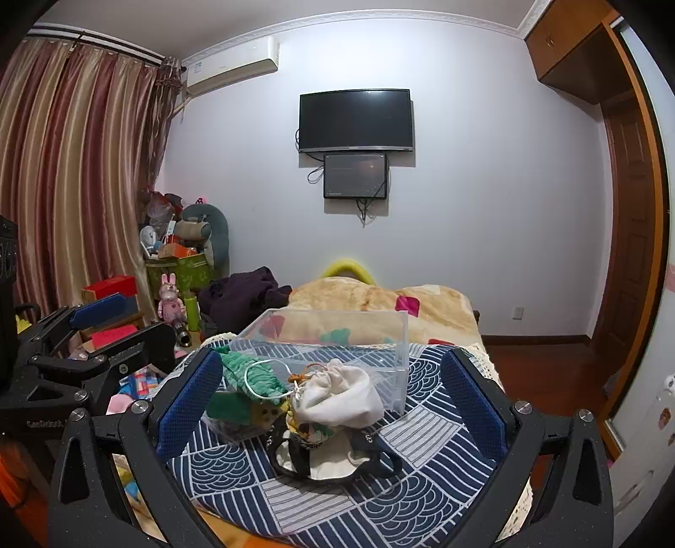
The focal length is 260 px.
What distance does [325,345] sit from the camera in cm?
47.6

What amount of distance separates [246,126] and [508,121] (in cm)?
189.0

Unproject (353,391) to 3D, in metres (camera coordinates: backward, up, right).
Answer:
(-0.248, -0.114, 0.024)

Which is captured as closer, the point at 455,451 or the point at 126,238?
the point at 455,451

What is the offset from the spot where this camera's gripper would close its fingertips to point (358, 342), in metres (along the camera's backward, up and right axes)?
(-0.333, -0.077, 0.051)

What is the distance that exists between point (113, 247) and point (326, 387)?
192.7 centimetres

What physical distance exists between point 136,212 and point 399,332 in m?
2.14

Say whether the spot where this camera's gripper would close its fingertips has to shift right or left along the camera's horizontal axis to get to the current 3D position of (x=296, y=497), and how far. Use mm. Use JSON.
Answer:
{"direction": "left", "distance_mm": 34}

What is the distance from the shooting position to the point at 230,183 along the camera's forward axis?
1.78m

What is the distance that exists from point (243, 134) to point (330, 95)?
715mm

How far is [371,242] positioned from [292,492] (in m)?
1.57

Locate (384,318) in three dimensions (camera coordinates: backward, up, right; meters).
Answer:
(-0.434, -0.066, 0.093)

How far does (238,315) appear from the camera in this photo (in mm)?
834

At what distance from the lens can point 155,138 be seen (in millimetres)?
1615

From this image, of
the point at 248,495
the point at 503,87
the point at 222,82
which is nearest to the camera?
the point at 248,495

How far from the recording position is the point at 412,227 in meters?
1.58

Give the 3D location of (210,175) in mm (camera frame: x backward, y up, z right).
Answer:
(-1797, 828, -944)

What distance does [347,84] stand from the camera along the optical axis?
1.41 meters

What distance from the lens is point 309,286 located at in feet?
3.35

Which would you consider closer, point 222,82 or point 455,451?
point 455,451

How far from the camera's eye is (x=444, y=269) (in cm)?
159.7

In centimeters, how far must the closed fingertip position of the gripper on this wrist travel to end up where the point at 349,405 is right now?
13.5

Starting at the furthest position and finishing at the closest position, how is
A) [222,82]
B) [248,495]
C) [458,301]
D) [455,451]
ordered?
[222,82], [458,301], [455,451], [248,495]

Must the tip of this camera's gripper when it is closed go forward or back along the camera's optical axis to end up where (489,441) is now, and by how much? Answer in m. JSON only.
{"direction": "back", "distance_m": 0.065}

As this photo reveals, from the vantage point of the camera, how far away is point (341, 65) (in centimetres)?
137.7

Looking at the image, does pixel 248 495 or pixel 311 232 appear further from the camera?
pixel 311 232

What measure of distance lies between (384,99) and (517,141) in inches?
37.23
